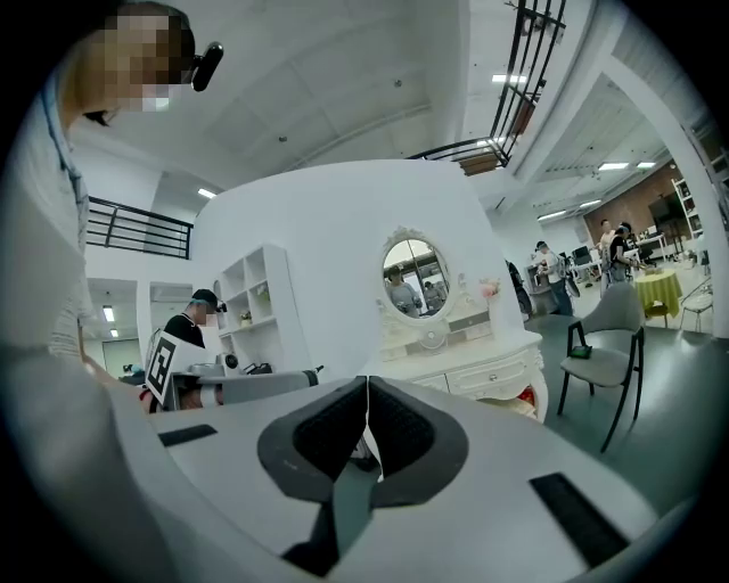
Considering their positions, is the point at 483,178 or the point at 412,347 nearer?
the point at 412,347

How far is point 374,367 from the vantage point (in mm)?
1031

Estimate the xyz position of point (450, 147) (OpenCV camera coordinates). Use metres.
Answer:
(1.839, -3.177, 2.865)

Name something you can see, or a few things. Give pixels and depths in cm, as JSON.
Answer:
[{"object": "dressing table", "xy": [473, 363], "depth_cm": 65.9}]

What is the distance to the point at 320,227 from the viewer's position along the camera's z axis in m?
1.43

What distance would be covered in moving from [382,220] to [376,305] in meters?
0.66

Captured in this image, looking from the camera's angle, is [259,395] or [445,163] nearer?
[259,395]

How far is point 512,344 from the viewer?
2.106ft

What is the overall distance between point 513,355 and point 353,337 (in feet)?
3.33

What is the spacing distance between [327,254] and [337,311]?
1.578 ft

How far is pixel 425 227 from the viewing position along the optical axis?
1.16 meters

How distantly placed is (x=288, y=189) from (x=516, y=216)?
14.846ft

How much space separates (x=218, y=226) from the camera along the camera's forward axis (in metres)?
1.91

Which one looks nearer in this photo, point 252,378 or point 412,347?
point 252,378

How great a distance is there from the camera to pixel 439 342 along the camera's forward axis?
0.91m

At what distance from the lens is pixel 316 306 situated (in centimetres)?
140.4

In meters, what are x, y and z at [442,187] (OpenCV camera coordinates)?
(0.589, -0.815, 1.142)

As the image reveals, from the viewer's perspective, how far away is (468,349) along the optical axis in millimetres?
819
